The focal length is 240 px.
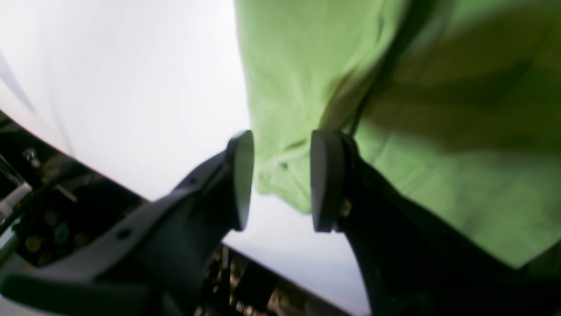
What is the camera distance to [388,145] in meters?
0.139

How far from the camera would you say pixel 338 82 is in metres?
0.122

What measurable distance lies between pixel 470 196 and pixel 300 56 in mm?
124

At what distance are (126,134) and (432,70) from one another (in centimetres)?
38.0

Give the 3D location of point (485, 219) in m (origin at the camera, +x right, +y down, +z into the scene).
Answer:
(0.121, 0.036, 0.143)

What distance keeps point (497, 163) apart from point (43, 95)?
1.939 feet

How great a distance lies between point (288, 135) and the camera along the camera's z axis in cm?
16.0

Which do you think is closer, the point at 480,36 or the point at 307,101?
the point at 480,36

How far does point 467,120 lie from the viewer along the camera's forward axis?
108mm

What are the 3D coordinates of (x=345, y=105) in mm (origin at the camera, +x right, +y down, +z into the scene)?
(32, -29, 127)

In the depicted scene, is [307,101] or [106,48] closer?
[307,101]

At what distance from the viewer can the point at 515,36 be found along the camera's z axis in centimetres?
8.1

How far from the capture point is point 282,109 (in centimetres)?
14.8

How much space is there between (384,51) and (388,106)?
2.9 cm

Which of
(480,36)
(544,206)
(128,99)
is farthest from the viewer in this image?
(128,99)

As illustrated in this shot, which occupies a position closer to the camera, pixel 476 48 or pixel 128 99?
pixel 476 48

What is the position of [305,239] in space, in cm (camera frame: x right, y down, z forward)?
(2.6, 10.2, 30.6)

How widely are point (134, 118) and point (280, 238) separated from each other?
0.814 ft

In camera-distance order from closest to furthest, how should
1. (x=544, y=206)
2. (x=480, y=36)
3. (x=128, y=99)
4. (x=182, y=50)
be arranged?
(x=480, y=36) < (x=544, y=206) < (x=182, y=50) < (x=128, y=99)

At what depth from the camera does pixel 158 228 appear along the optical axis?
6.3cm

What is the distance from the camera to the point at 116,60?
21.5cm

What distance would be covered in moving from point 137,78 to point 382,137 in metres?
0.219

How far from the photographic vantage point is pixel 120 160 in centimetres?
44.5
